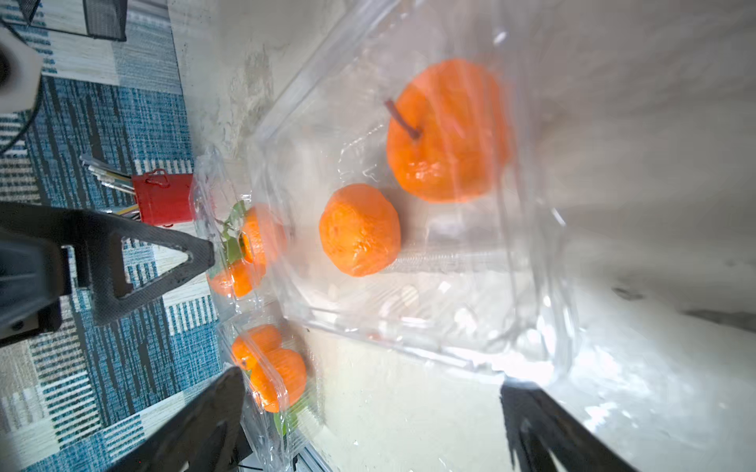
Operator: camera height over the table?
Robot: 0.14 m
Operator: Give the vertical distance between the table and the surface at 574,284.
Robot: 0.00 m
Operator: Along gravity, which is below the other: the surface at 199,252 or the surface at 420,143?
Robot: the surface at 420,143
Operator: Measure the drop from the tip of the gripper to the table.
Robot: 0.09 m
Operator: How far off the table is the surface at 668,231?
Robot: 0.00 m
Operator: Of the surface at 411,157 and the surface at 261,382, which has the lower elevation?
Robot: the surface at 411,157
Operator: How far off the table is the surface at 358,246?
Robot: 0.04 m
